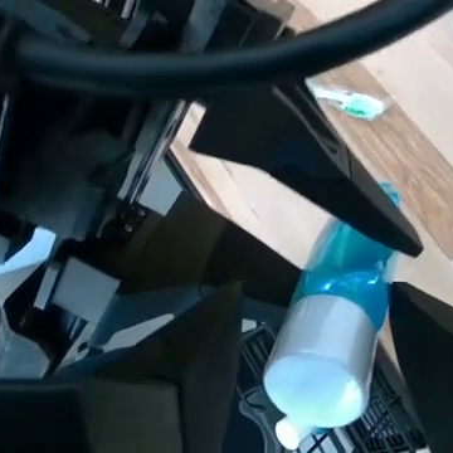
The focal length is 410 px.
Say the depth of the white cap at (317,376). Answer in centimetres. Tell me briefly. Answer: The z-distance from the camera to the white cap at (317,376) is 8.6 centimeters.
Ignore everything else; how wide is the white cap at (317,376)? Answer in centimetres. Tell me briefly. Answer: From the image, the width of the white cap at (317,376) is estimated at 2.2 centimeters.
